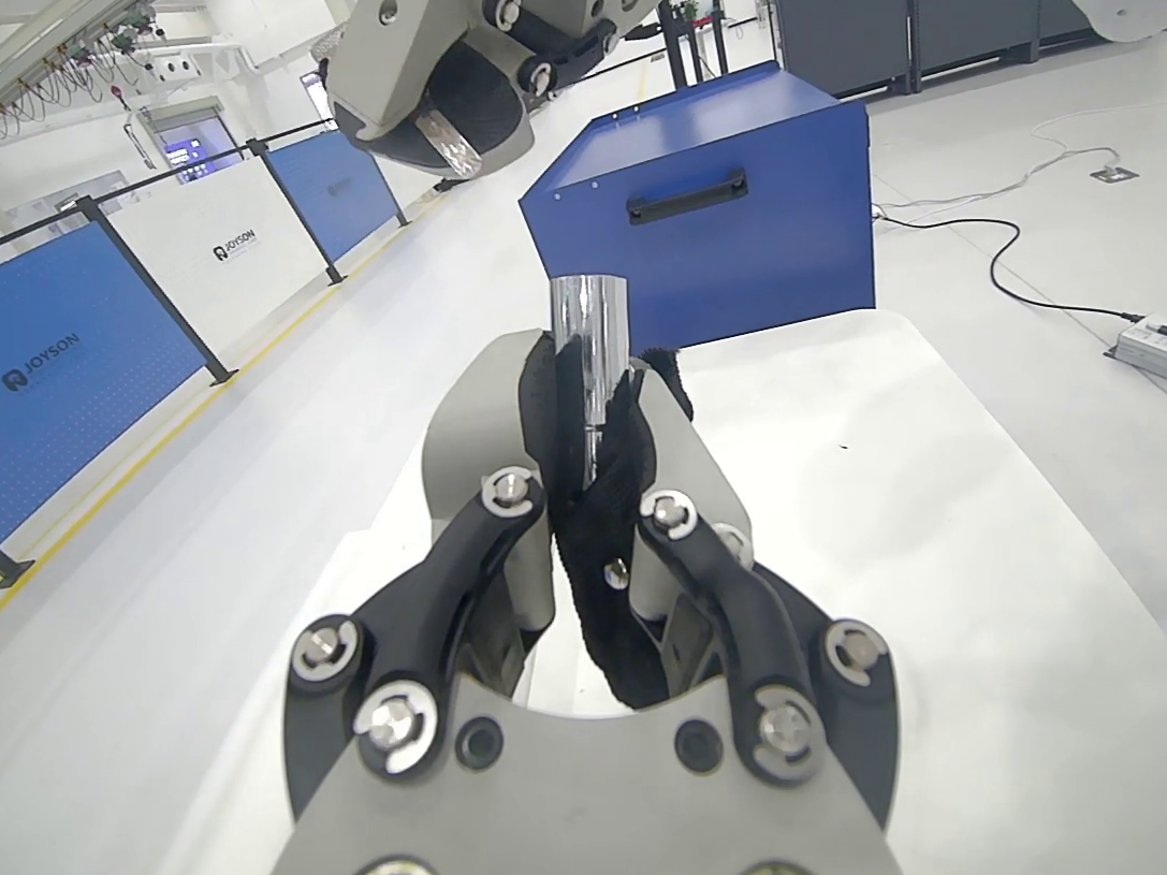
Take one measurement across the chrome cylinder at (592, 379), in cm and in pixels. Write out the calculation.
Actual size ~ 4.1 cm
Opposite edges: (587, 273), (596, 444)
Apparent size = sqrt((596 - 587)**2 + (444 - 273)**2) = 171 px
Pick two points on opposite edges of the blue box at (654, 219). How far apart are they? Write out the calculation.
Actual size ~ 40.4 cm
Opposite edges: (535, 245), (870, 173)
Apparent size = sqrt((870 - 535)**2 + (245 - 173)**2) = 343 px
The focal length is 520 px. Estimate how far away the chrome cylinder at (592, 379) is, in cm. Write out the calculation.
Depth = focal length * actual size / apparent size = 520 * 4.1 / 171 = 12.5 cm
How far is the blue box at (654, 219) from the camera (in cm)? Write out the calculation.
Depth = focal length * actual size / apparent size = 520 * 40.4 / 343 = 61.2 cm
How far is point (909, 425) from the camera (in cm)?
43.0
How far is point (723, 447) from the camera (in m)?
0.48
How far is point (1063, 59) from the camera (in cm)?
313.2
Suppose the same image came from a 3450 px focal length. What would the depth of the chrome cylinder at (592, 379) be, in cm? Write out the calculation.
Depth = focal length * actual size / apparent size = 3450 * 4.1 / 171 = 82.7 cm
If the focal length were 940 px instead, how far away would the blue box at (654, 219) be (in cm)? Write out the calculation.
Depth = focal length * actual size / apparent size = 940 * 40.4 / 343 = 110.7 cm
